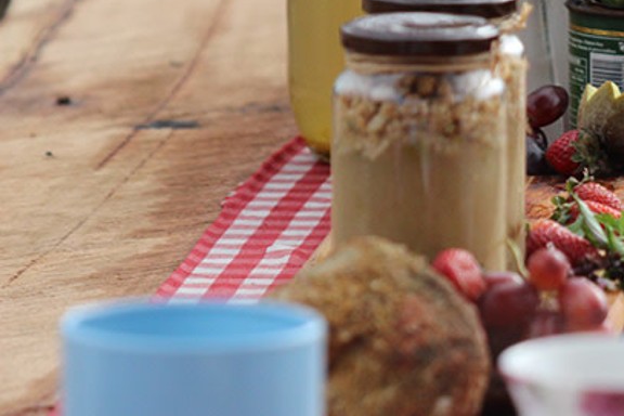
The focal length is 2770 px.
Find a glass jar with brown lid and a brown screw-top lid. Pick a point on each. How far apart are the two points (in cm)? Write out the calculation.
Glass jar with brown lid: pixel (507, 56), depth ≈ 105.8 cm
Brown screw-top lid: pixel (418, 35), depth ≈ 99.0 cm
Gap in the image plane ≈ 3.2 cm
Depth gap = 105.8 - 99.0 = 6.8 cm
Distance = sqrt(gap in the image plane^2 + depth gap^2) = sqrt(3.2^2 + 6.8^2) = 7.5 cm
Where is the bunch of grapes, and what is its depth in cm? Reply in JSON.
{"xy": [525, 297], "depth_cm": 97.0}
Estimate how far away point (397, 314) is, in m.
0.913
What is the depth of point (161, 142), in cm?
136.0
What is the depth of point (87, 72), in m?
1.517
